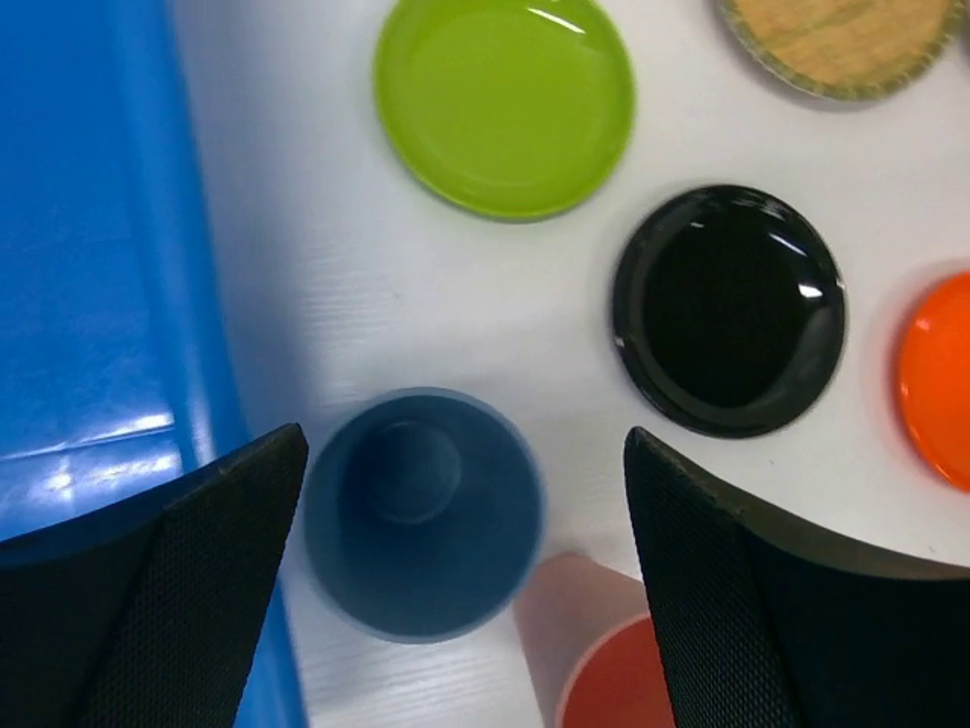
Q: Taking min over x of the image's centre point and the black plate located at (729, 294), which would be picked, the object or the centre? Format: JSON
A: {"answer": "the centre"}
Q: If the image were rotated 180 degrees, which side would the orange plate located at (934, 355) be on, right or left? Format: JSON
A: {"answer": "left"}
